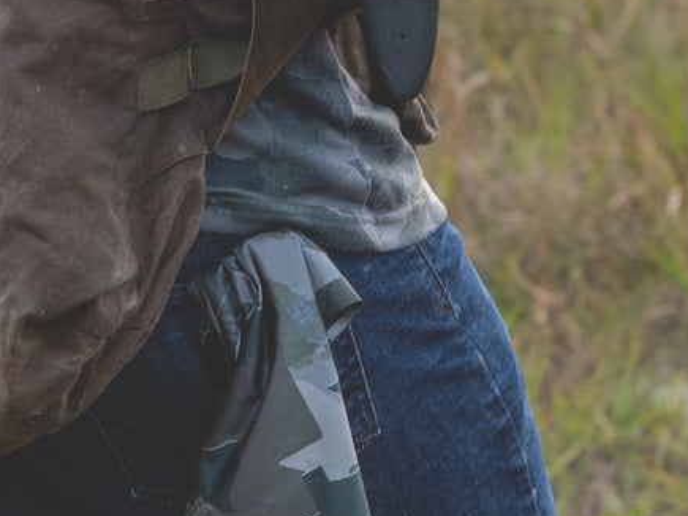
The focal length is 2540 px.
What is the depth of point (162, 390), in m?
2.218
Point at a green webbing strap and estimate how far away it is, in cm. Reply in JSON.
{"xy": [189, 72], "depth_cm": 212.1}
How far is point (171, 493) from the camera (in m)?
2.282
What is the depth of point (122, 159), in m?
2.103
